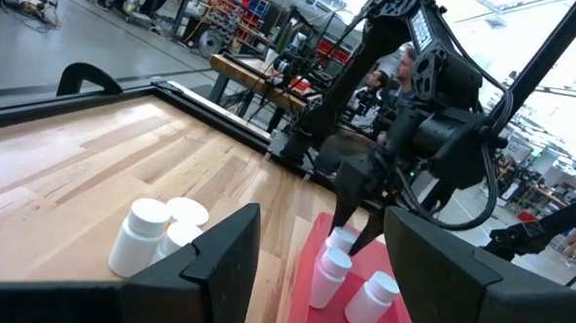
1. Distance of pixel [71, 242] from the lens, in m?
Maybe 0.311 m.
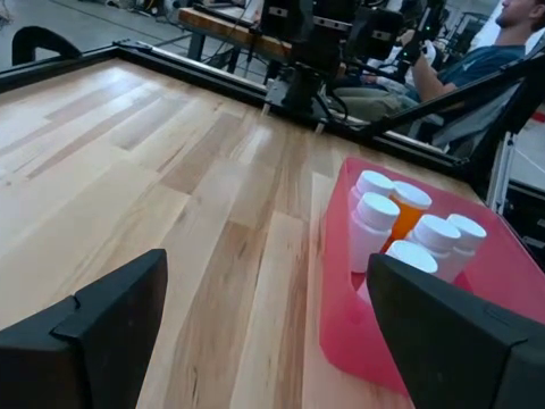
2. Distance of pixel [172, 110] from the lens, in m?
Maybe 0.560 m.
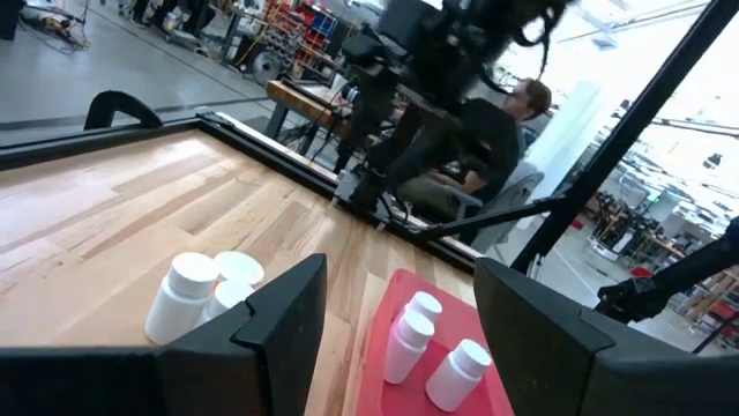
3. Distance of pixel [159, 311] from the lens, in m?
Maybe 0.289 m.
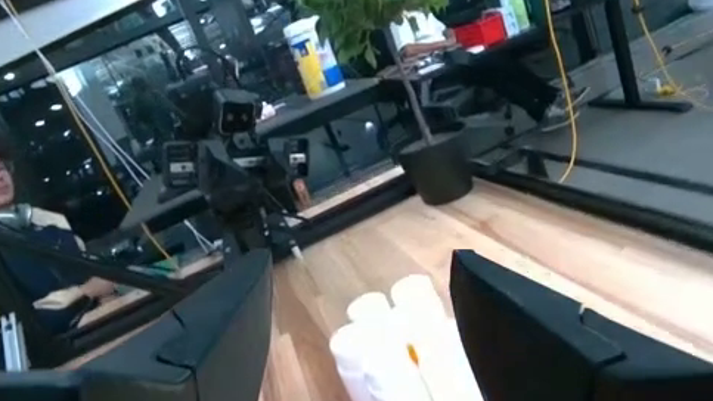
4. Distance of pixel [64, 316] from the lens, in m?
Maybe 0.740 m.
